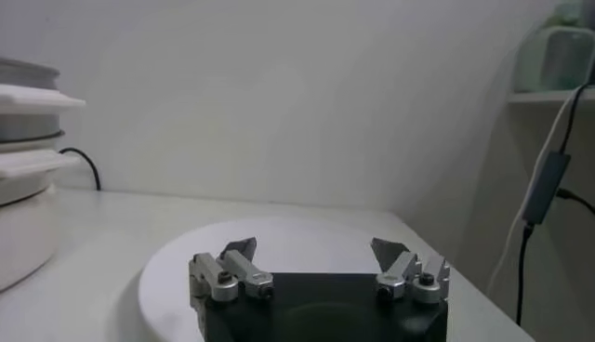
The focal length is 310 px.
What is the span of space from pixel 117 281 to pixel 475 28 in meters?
0.748

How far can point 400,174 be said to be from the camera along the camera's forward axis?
67.2cm

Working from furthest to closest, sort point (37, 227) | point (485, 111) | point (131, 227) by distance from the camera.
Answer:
point (485, 111)
point (131, 227)
point (37, 227)

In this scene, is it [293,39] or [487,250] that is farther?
[487,250]

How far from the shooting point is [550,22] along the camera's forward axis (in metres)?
0.599

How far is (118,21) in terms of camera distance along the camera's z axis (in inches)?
22.00

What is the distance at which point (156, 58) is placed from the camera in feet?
1.891

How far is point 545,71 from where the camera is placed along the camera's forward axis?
0.582 m

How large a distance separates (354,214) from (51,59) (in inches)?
26.00

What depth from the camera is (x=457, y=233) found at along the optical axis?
718mm

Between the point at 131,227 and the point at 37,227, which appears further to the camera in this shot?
the point at 131,227

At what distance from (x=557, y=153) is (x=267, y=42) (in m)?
0.530

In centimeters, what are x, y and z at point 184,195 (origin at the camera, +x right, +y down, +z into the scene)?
(-24.5, 4.9, 64.0)

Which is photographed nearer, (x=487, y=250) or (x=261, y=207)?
(x=261, y=207)

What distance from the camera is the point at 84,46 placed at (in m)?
0.564

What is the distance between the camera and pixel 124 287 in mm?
327

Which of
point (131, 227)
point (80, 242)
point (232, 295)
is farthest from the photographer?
point (131, 227)

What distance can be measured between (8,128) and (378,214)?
60.4cm

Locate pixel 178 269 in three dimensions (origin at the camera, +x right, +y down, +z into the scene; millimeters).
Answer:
(-135, 107, 333)

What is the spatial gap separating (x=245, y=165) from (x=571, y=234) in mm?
773

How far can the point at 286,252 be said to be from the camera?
17.21 inches

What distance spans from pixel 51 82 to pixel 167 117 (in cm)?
27.4

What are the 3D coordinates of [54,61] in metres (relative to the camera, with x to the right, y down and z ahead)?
(-0.463, -0.207, 0.566)
